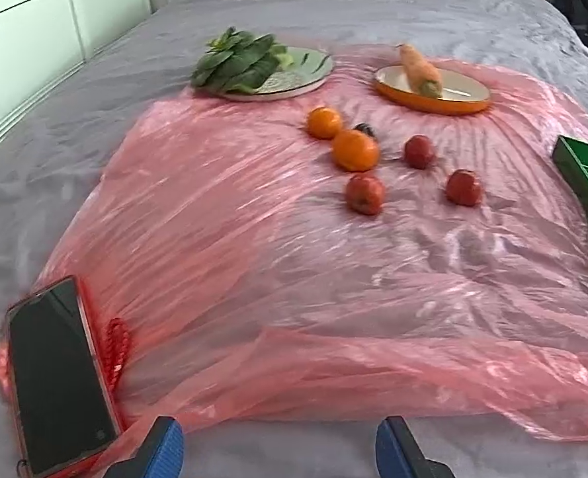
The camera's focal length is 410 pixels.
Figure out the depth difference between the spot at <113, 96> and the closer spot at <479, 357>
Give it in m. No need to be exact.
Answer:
about 0.34 m
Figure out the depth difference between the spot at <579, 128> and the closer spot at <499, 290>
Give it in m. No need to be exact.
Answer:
about 0.22 m
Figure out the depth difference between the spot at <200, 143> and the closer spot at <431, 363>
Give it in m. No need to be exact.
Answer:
about 0.19 m
